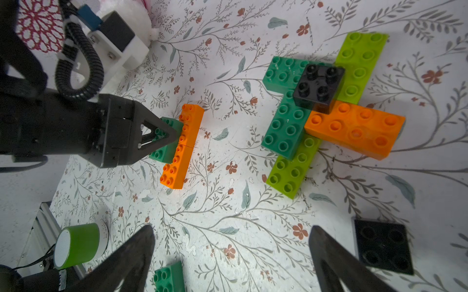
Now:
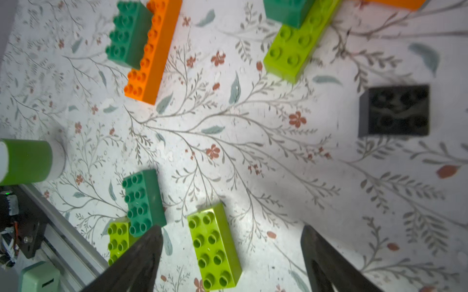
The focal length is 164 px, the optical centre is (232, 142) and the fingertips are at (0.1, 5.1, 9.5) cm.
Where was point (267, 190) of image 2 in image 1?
out of view
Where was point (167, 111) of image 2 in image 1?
[191, 208]
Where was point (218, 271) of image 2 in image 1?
out of view
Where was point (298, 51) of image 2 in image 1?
[292, 179]
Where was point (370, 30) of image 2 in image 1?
[351, 159]
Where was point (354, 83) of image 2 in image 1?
[344, 203]
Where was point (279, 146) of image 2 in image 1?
[286, 255]
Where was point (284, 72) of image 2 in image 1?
[283, 194]
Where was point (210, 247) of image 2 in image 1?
out of view
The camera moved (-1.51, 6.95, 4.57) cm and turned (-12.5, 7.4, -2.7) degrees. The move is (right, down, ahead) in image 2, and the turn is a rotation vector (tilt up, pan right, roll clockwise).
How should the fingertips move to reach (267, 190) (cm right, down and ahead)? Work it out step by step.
Match in image 1: out of view, so can't triangulate
Estimated depth ≈ 15.4 cm
Right of the camera ≈ 3.4 cm
Down from the camera ≈ 4.2 cm
Offset = (right, down, depth) - fingertips = (3.4, 4.2, 15.4) - (0.1, 5.1, 9.5) = (3.3, -0.9, 5.9) cm
Between the fingers? no
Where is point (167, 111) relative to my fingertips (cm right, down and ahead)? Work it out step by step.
Match in image 1: (191, 208)
Lens distortion: small, but non-square pixels can throw off triangulation
Estimated depth ≈ 20.3 cm
Right of the camera ≈ -8.0 cm
Down from the camera ≈ -3.6 cm
Offset = (right, down, depth) - fingertips = (-8.0, -3.6, 20.3) - (0.1, 5.1, 9.5) = (-8.1, -8.7, 10.8) cm
Between the fingers? no
